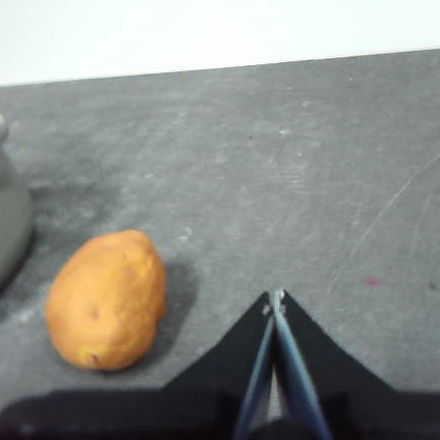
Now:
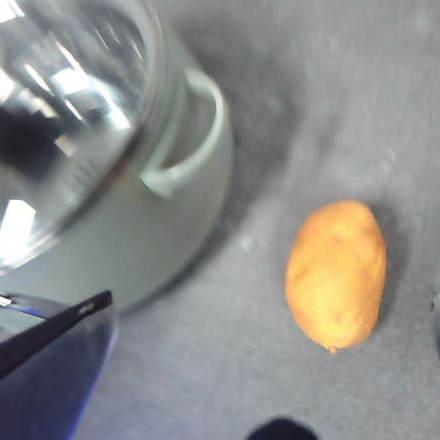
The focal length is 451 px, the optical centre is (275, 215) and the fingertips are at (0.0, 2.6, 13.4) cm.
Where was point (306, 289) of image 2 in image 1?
[63, 288]
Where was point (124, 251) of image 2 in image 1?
out of view
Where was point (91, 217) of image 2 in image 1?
out of view
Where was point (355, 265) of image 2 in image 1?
[119, 261]
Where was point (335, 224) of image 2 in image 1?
[108, 239]
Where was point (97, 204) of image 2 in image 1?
out of view
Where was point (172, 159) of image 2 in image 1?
out of view
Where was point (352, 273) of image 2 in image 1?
[115, 266]
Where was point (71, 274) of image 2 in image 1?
out of view
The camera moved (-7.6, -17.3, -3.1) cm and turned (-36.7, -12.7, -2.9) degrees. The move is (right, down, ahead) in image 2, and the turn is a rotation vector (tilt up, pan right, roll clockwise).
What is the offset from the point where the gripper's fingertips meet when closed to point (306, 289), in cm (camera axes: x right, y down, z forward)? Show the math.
In image 1: (63, 288)
Lens distortion: small
Corrected for the turn = (63, 288) rotated by (36.7, 12.7, 2.9) degrees = (165, -24)
Shift in y = -24 − 289 = -313 px
Pixels from centre = -24 − 215 = -239 px
Depth = (focal length × move down − pixels from centre × move ahead) ÷ shift = (451 × (-17.3) − (-239) × (-3.1)) ÷ (-313) = (-7802.3 − 740.9) ÷ (-313) = -8543.2 ÷ (-313) = 27.3 cm
Right of the camera = (x − centre x) × depth ÷ focal length = (306 − 275) × 27.3 ÷ 451 = 1.9 cm
Down from the camera = (y − centre y) × depth ÷ focal length = (289 − 215) × 27.3 ÷ 451 = 4.5 cm
From the fingertips = (right, down, depth) − fingertips = (1.9, 4.5, 27.3) − (0.0, 2.6, 13.4) = (1.9, 1.9, 13.9) cm
Between the fingers? no
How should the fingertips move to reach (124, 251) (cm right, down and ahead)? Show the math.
In image 1: out of view, so can't triangulate
Estimated depth ≈ 26.9 cm
Right of the camera = (x − centre x) × depth ÷ focal length = (124 − 275) × 26.9 ÷ 451 = -9.0 cm
Down from the camera = (y − centre y) × depth ÷ focal length = (251 − 215) × 26.9 ÷ 451 = 2.1 cm
From the fingertips = (right, down, depth) − fingertips = (-9.0, 2.1, 26.9) − (0.0, 2.6, 13.4) = (-9.0, -0.5, 13.5) cm
Between the fingers? no
